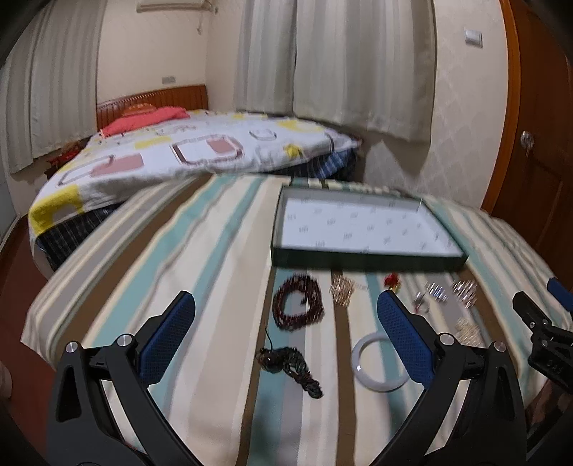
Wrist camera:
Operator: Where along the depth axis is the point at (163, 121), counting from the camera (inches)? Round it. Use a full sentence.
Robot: In camera coordinates, the point at (163, 121) has a depth of 65 in.
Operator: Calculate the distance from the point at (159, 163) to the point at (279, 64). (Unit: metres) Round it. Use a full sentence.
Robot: Going straight from the point at (159, 163) to the point at (279, 64) covers 1.07 m.
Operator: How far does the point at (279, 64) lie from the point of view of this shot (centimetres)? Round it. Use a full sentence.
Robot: In camera coordinates, the point at (279, 64) has a depth of 113 cm.
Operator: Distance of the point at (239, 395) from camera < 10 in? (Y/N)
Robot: Y.
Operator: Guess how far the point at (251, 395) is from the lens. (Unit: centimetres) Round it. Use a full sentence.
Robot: The estimated depth of the point at (251, 395) from the camera is 15 cm.
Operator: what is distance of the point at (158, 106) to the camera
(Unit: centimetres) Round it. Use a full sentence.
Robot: The point at (158, 106) lies at roughly 191 cm from the camera.
